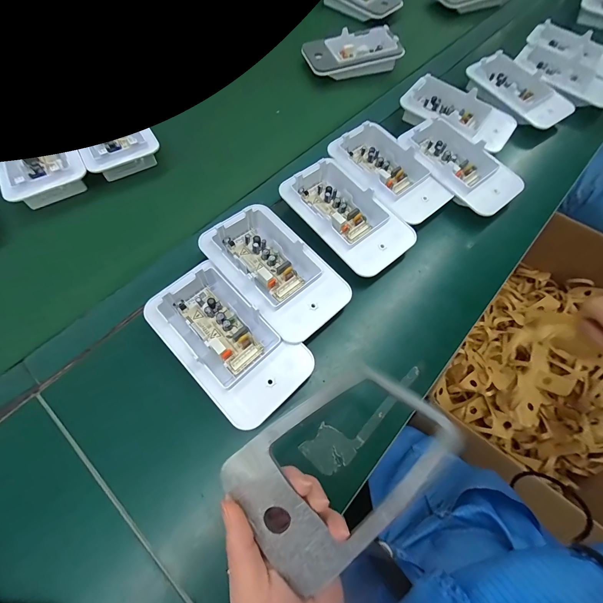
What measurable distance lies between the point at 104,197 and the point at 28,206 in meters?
0.10

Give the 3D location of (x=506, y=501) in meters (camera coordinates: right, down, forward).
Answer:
(0.233, 0.228, 0.349)

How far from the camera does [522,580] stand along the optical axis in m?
0.22

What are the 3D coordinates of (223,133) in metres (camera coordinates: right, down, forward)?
(-0.137, -0.296, 0.539)

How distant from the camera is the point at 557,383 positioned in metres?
0.70

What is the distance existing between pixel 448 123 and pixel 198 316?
465 millimetres

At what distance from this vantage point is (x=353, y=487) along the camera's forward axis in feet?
0.95

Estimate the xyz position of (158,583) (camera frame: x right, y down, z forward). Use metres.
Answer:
(-0.119, 0.234, 0.255)

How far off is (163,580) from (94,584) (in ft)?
0.18

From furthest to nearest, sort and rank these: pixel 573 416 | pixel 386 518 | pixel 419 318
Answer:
pixel 573 416, pixel 419 318, pixel 386 518

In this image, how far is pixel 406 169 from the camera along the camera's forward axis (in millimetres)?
455

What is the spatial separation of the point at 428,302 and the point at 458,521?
0.817 ft

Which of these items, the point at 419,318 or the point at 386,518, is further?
the point at 419,318

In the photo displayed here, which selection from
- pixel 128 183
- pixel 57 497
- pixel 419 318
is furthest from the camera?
pixel 128 183

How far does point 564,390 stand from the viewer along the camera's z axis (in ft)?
2.28

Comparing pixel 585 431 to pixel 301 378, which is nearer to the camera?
pixel 301 378

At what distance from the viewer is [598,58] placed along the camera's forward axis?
0.57m

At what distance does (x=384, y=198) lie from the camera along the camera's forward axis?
0.42m

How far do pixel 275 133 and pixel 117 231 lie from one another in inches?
12.40

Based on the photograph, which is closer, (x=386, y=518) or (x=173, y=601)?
(x=386, y=518)

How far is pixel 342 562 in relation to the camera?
19.0cm

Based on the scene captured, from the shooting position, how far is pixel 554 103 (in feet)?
1.71

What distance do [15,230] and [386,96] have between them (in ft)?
1.92
